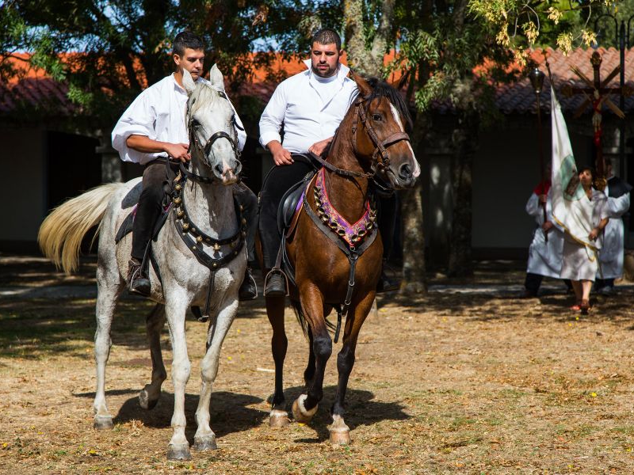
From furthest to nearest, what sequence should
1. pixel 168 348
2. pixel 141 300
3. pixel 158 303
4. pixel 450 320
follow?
pixel 141 300 > pixel 450 320 > pixel 168 348 > pixel 158 303

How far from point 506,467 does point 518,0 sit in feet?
31.1

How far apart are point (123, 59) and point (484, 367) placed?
482 inches

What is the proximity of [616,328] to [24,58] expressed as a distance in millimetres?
13235

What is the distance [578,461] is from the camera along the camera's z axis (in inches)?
224

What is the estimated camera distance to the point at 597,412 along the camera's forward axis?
715 cm

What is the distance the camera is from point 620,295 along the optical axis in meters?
16.0

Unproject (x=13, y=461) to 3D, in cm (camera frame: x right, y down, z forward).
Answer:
(-206, 152, 588)

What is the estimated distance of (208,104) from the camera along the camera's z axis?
5.77 meters

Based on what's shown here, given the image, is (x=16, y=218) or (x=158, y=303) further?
(x=16, y=218)

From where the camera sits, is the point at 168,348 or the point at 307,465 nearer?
the point at 307,465

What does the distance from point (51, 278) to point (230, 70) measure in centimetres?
704

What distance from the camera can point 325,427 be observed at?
6.84m

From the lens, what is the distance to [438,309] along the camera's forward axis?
48.4 feet

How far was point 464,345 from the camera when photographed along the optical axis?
1118 centimetres

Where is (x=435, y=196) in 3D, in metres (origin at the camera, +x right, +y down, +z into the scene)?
(3.24, -1.12, 23.68)

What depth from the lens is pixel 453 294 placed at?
16.8 m

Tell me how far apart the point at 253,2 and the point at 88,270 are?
367 inches

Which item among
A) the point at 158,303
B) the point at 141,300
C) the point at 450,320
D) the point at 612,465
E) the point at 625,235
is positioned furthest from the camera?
the point at 625,235

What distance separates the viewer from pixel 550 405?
7.43 m

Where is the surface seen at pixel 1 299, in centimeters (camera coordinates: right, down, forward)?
(-586, 116, 1608)

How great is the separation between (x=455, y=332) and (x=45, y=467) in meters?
7.68
